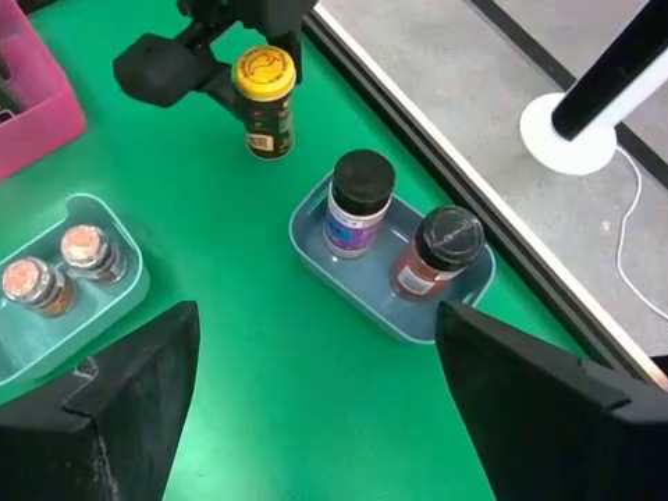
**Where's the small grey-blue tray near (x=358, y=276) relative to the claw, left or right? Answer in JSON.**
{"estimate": "right"}

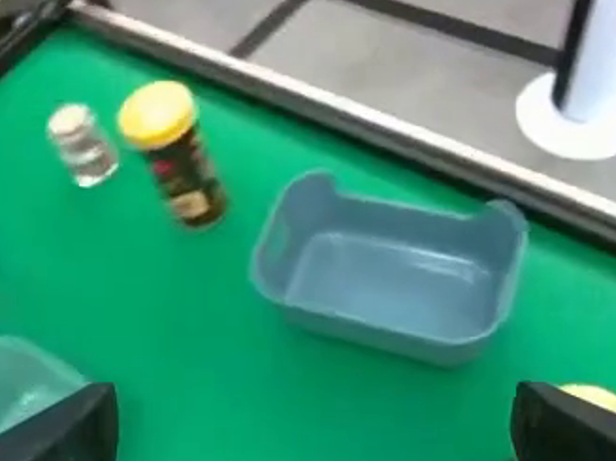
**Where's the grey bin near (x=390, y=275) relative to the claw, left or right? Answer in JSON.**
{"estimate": "right"}

